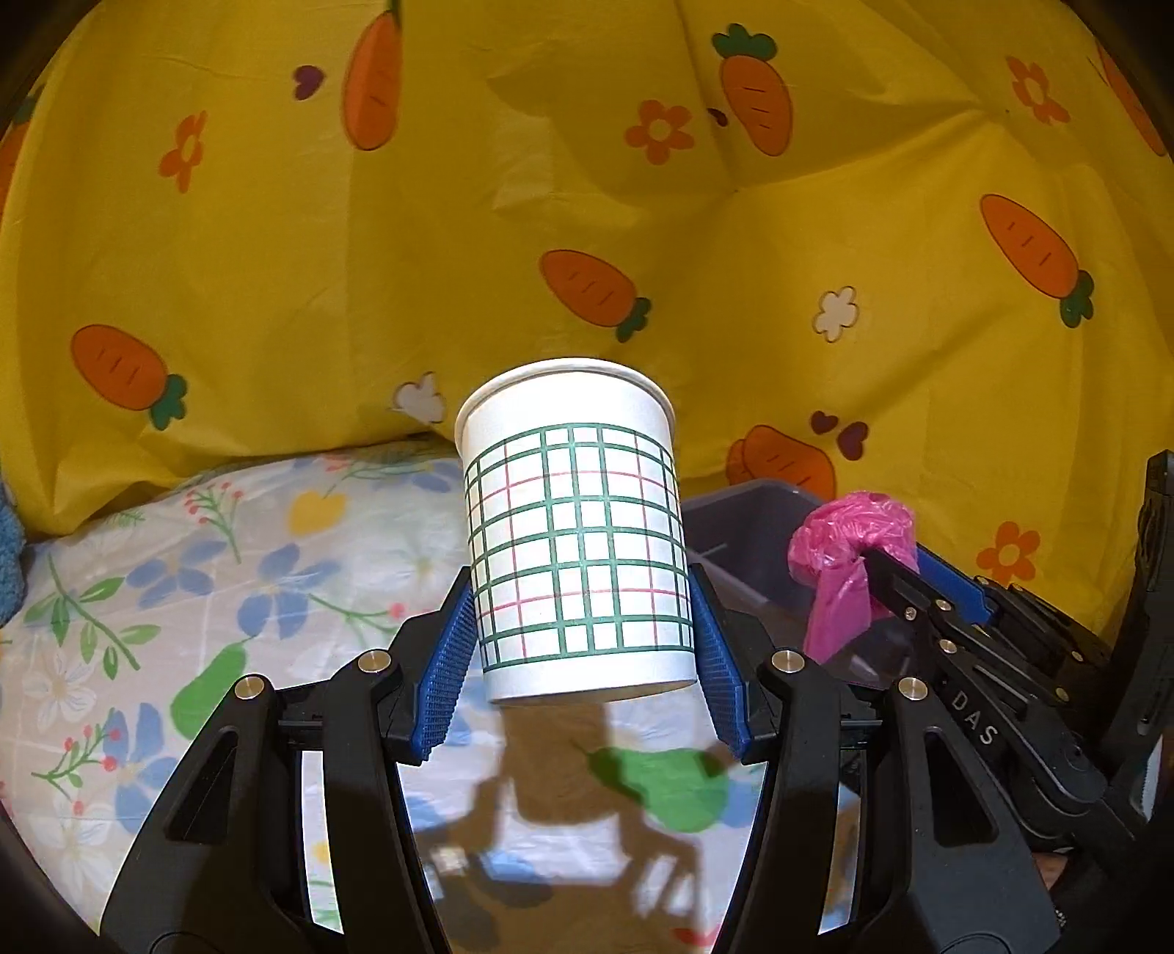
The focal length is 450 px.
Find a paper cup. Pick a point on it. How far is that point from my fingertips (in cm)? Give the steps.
Where the fingertips would meet: pixel (580, 584), depth ~ 13.1 cm
Paper cup: pixel (574, 536), depth ~ 9.2 cm
Ahead = object depth - fingertip depth = 9.2 - 13.1 = -3.9 cm
Right of the fingertips ~ -0.1 cm
Down from the fingertips ~ -2.1 cm
Straight-line distance = sqrt(ahead**2 + right**2 + down**2) = sqrt((-3.9)**2 + (-0.1)**2 + (-2.1)**2) = 4.4 cm
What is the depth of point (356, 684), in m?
0.07
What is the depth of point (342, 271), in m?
0.29
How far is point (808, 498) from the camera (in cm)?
41.9
